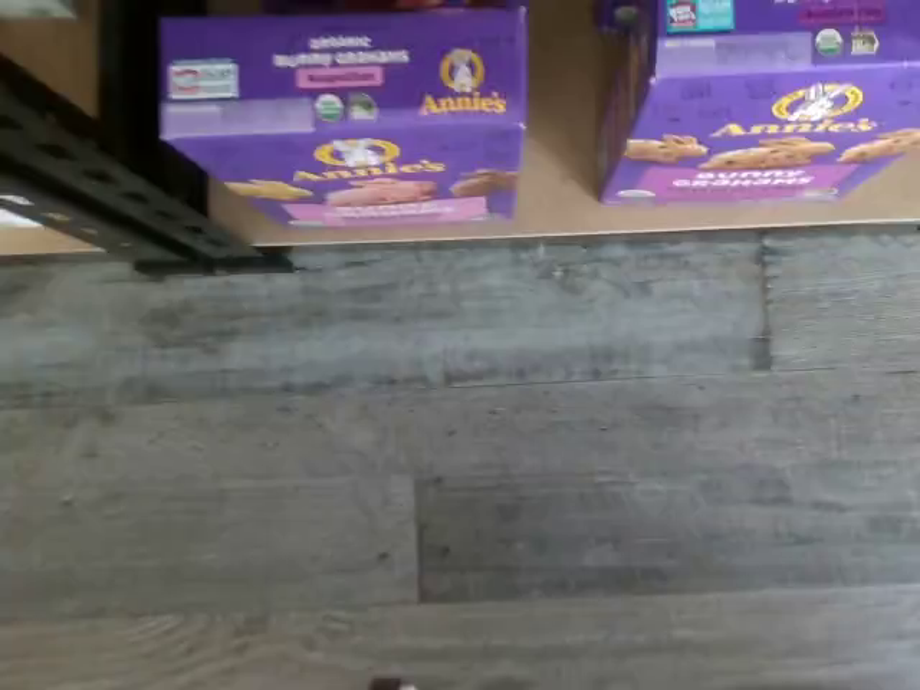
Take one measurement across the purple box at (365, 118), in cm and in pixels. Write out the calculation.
True size ≈ 13.5 cm
Opposite edges: (161, 125), (524, 113)
Size in pixels = √((524 − 161)² + (125 − 113)²) = 363 px
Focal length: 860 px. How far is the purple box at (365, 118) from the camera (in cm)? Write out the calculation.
Depth = focal length × true size ÷ size in pixels = 860 × 13.5 ÷ 363 = 32.0 cm
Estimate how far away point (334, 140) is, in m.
0.335
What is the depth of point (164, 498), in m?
0.590
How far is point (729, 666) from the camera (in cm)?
56.4
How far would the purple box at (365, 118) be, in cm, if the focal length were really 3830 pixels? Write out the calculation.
Depth = focal length × true size ÷ size in pixels = 3830 × 13.5 ÷ 363 = 142.4 cm
